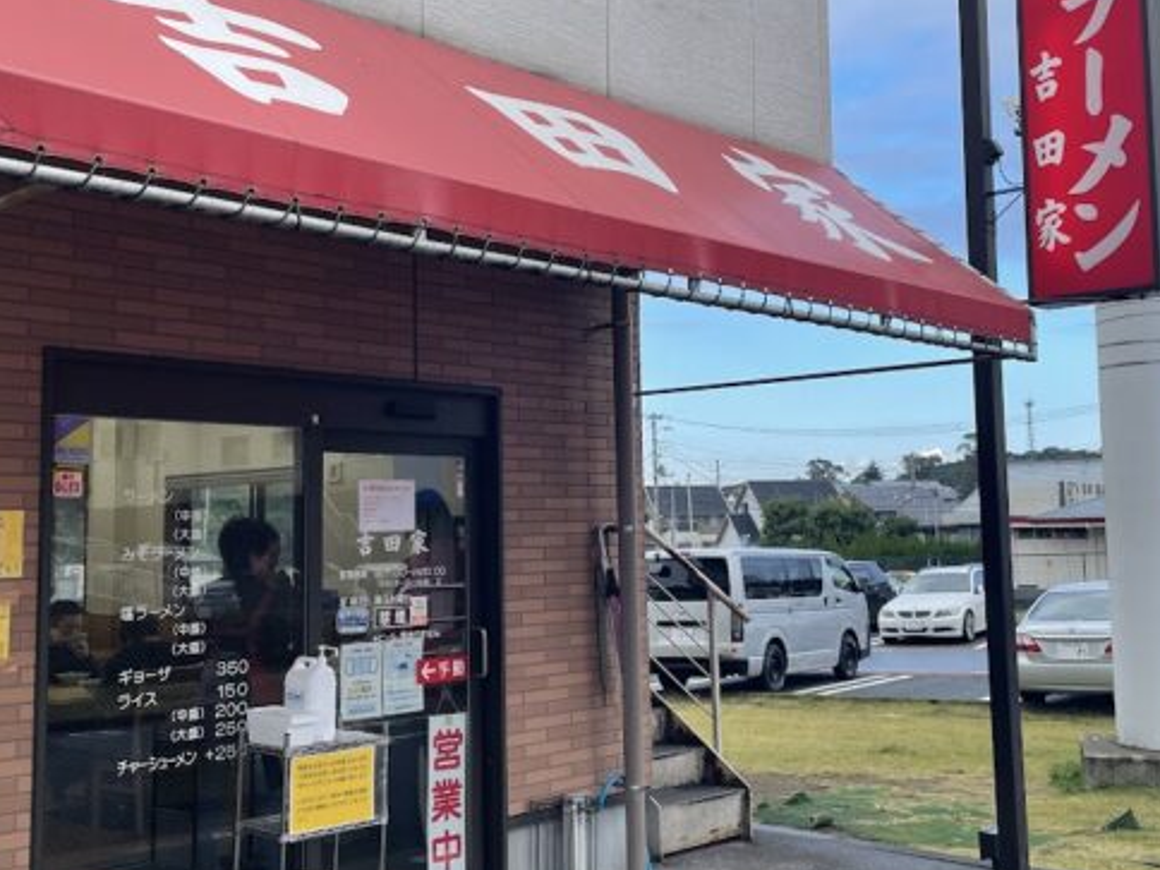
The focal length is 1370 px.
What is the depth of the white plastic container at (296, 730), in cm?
543.4
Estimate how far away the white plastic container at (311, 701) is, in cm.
555.1
